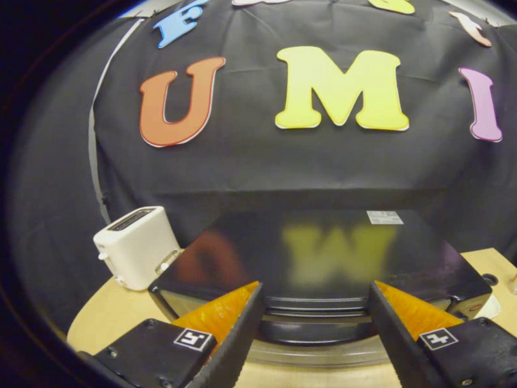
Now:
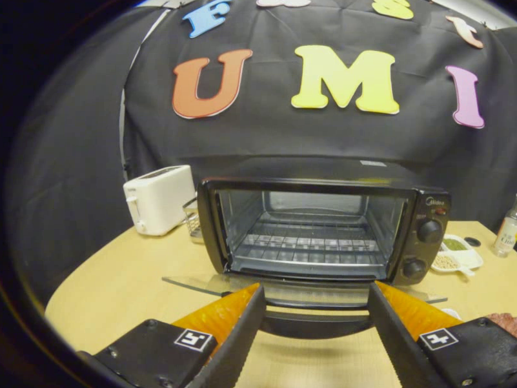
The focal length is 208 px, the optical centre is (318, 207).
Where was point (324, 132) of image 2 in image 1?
[318, 158]
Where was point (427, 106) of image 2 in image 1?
[441, 118]
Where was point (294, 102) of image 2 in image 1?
[279, 121]
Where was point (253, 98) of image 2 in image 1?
[229, 118]
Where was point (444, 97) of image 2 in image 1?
[460, 106]
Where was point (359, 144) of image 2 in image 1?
[361, 173]
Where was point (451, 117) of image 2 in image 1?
[468, 130]
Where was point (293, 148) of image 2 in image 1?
[282, 181]
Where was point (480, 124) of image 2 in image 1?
[498, 137]
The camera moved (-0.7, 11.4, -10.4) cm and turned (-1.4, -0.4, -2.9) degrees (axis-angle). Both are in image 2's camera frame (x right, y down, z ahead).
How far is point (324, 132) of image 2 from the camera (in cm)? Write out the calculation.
Match in image 1: (318, 158)
Lens distortion: too large to triangulate
Depth by eye ≈ 59.1 cm
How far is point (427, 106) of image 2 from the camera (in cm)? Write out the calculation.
Match in image 1: (441, 118)
Lens distortion: too large to triangulate
Depth by eye ≈ 54.8 cm
